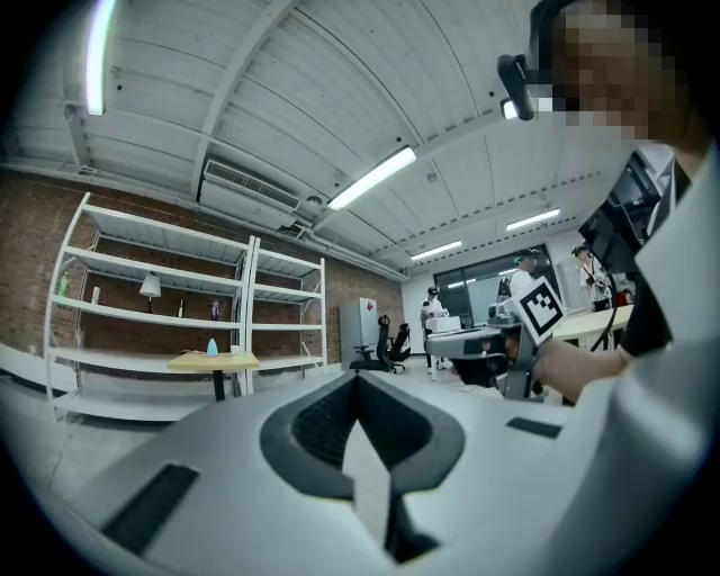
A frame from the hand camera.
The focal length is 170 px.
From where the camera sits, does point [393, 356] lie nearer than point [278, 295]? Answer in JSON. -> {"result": false}
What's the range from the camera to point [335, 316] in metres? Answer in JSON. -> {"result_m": 3.27}
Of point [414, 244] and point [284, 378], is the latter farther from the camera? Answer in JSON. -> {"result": false}
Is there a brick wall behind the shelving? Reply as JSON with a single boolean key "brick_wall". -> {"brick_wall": true}
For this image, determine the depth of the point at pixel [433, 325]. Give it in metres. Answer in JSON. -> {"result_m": 2.82}
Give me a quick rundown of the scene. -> It's a fisheye view of a large indoor workspace with a white ceiling, strip lights and a brick wall. Mostly empty white metal shelving stands on the left, and there are people around tables and equipment on the right. Dark gripper jaws are in the foreground.
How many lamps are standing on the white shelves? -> There is one lamp on the shelves.
